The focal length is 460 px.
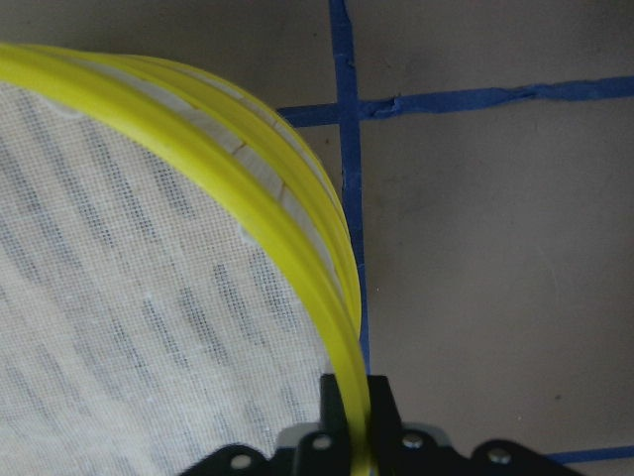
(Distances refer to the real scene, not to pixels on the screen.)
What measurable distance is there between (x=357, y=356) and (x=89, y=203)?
94 mm

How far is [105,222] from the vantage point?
0.14m

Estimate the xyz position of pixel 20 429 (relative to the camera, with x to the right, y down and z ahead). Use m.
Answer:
(-0.117, 0.075, 0.175)

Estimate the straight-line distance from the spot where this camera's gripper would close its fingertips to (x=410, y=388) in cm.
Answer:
13.9

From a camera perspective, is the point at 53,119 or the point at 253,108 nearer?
the point at 53,119

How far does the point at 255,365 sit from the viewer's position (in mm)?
160

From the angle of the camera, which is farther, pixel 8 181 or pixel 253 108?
pixel 253 108

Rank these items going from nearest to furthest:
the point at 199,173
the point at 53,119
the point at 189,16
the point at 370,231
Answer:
the point at 199,173 < the point at 53,119 < the point at 189,16 < the point at 370,231

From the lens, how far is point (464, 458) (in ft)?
0.37

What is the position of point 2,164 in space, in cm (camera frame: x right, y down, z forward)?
(-9.7, -2.1, 13.7)

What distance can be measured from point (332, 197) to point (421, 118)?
0.06 m

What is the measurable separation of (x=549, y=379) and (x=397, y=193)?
15.9 centimetres

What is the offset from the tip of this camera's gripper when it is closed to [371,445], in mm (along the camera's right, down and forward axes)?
(3, -2, -35)

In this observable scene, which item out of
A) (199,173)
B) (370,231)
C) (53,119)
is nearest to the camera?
(199,173)

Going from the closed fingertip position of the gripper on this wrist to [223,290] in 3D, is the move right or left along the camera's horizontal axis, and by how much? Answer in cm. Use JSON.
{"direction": "left", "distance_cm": 4.3}

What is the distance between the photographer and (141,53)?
0.706 ft

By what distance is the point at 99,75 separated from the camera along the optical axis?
101mm

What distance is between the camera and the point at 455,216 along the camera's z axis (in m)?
0.25

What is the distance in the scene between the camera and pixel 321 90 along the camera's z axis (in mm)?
224

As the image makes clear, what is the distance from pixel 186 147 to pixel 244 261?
0.173ft

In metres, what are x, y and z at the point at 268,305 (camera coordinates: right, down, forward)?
(-0.018, 0.023, 0.150)

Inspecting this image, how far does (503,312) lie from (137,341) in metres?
0.20

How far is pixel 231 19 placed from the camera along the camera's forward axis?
0.21 metres

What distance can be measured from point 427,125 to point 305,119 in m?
0.06

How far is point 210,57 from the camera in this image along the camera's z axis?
21.7cm

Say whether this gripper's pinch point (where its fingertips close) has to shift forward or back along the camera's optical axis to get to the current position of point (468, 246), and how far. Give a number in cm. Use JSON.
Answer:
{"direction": "forward", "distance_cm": 9.5}

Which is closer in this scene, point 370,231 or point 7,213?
point 7,213
